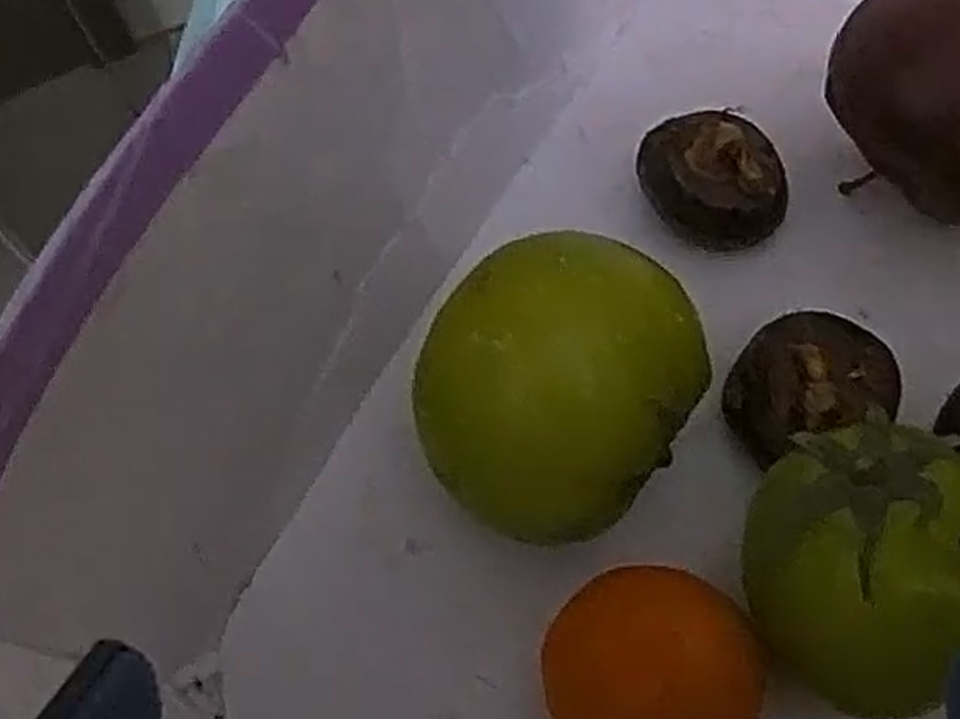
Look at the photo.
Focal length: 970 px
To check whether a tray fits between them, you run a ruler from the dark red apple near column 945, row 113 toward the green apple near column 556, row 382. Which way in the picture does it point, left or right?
left
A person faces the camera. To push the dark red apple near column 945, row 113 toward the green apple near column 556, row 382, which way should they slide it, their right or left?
right
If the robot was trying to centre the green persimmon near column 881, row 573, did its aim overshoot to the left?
yes
